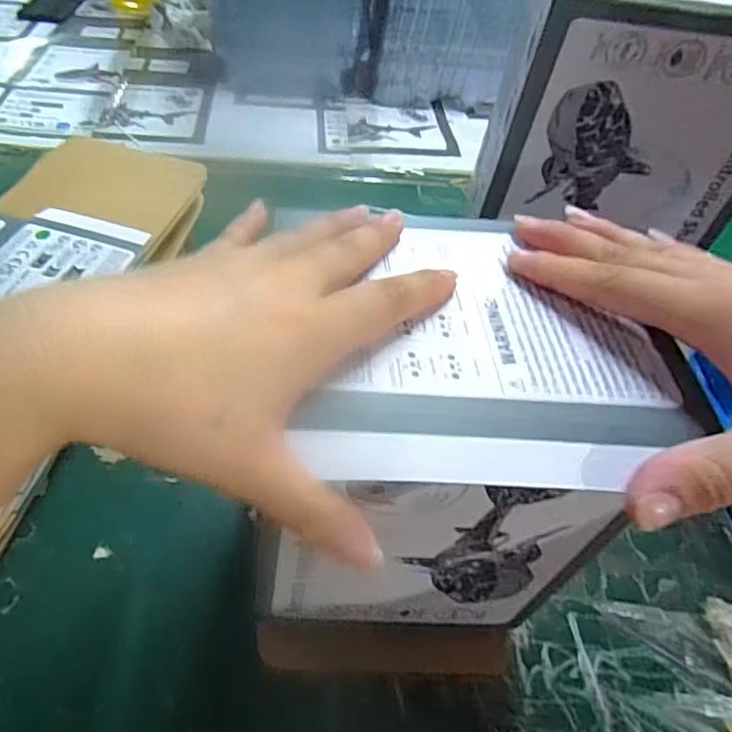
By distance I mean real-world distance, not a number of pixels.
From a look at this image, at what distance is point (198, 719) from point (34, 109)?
691 mm

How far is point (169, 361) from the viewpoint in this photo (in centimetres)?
15.0

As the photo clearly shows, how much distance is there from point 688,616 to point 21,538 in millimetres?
407

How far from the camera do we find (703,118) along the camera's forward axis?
36.5cm

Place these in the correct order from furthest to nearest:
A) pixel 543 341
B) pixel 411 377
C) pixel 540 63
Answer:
pixel 540 63, pixel 543 341, pixel 411 377

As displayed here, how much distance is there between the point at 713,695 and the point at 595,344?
259 mm

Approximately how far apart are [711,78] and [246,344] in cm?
32.2

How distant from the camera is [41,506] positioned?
0.368m

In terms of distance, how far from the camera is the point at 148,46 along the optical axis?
0.826m

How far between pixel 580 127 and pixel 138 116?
1.799 ft

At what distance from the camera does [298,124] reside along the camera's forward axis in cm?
73.1

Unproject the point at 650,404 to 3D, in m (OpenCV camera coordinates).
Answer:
(0.091, 0.011, 0.213)

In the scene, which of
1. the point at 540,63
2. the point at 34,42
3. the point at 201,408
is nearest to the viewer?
the point at 201,408

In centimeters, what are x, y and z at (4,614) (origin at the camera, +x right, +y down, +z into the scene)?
(-21.0, 14.3, 32.9)

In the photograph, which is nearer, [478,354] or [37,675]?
[478,354]

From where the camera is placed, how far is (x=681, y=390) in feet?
0.716

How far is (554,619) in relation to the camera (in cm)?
38.7

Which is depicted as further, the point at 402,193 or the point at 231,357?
the point at 402,193

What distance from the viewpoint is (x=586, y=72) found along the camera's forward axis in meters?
0.351

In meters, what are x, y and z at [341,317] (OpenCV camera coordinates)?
(-0.009, -0.016, 0.189)

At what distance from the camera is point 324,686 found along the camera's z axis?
339 millimetres

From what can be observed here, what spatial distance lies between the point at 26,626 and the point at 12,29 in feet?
2.905

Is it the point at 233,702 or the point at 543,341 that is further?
the point at 233,702
